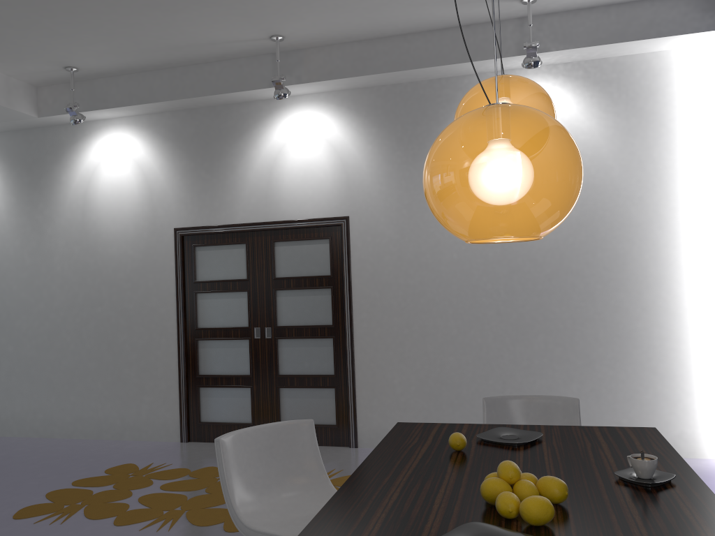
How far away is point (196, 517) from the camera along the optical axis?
393 centimetres

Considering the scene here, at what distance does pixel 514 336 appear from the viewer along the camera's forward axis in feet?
16.9

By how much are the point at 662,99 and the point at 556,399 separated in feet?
9.54

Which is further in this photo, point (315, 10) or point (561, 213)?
point (315, 10)

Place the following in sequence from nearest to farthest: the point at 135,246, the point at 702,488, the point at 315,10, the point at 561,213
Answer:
the point at 561,213 → the point at 702,488 → the point at 315,10 → the point at 135,246

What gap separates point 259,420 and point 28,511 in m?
2.07

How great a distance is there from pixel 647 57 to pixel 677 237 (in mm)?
1453

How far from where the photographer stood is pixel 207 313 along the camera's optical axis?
5.93 m

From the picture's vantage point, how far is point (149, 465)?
5159mm

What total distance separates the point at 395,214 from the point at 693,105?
2.50 metres

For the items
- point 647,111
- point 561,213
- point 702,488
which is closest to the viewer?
point 561,213

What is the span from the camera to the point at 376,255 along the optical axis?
18.0 ft

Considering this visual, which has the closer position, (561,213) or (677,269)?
(561,213)

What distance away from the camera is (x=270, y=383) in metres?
5.73

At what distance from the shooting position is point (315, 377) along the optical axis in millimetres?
5618

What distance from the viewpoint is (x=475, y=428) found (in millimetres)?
2740

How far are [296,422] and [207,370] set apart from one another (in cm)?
319

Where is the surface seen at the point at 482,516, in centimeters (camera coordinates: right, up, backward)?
(35, -69, -172)

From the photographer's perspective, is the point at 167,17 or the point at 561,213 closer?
the point at 561,213

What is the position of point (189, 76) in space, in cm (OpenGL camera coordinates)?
(-153, 175, -565)

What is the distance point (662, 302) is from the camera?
4.86 m

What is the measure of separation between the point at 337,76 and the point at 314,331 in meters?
2.25

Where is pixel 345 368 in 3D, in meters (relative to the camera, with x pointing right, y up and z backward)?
(-0.10, -0.90, -5.54)
